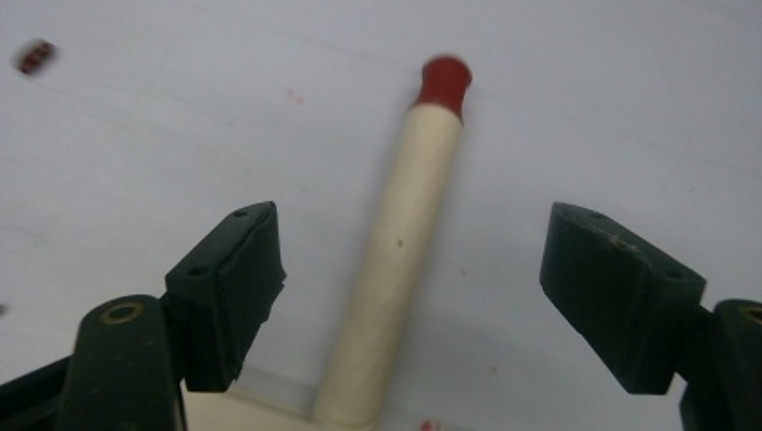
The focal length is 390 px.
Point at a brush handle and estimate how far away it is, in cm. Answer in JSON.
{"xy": [353, 390], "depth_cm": 13.2}
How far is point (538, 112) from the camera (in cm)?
18.3
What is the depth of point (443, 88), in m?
0.171
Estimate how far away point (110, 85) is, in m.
0.170
